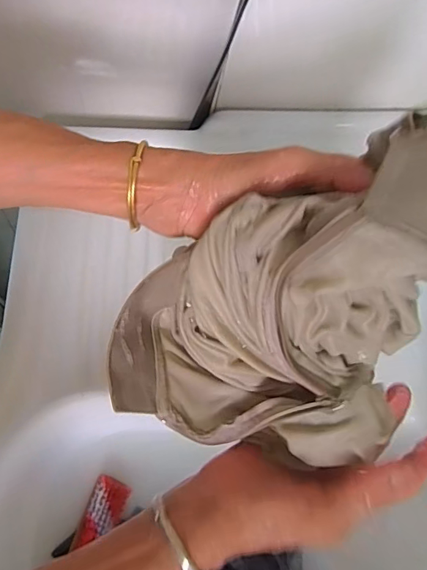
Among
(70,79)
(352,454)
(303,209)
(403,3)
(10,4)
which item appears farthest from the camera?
(70,79)

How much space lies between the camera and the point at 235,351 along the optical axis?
0.298 m

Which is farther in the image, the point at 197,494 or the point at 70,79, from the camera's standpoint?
the point at 70,79

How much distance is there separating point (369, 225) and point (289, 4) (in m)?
0.303

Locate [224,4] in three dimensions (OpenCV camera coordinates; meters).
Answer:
(0.004, -0.252, 0.420)

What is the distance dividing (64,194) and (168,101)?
0.952 ft

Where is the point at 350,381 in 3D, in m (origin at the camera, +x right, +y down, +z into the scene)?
(0.075, 0.057, 0.288)

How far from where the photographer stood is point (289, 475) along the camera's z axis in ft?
0.984

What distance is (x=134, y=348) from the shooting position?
12.96 inches

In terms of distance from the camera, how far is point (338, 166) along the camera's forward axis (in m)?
0.274

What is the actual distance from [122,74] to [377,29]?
25.2 cm

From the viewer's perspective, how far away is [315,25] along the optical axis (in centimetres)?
44.9

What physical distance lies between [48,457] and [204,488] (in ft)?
1.127

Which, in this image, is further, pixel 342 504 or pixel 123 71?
pixel 123 71

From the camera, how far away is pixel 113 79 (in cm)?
50.0

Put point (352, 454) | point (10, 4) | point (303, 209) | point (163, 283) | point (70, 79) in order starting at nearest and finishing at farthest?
point (303, 209), point (352, 454), point (163, 283), point (10, 4), point (70, 79)

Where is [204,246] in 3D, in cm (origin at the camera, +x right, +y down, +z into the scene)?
(-1.0, -2.4, 28.2)

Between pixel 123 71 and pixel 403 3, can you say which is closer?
pixel 403 3

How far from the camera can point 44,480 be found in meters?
0.545

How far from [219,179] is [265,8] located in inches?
8.95

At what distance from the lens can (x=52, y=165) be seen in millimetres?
285

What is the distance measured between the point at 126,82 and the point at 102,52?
5.0 cm

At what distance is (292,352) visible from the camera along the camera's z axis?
0.906 feet
